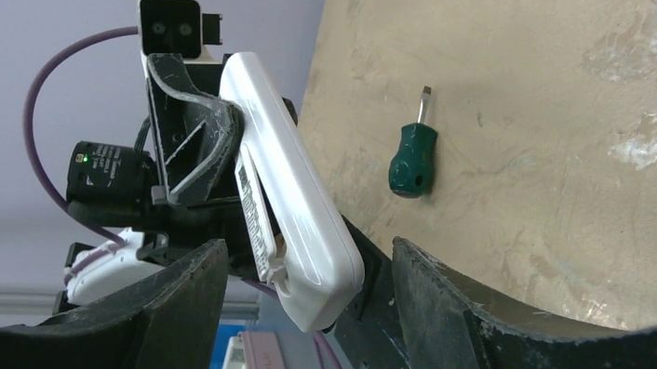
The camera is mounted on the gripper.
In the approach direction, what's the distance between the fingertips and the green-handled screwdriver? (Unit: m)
0.138
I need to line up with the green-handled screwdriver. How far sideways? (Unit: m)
right 0.080
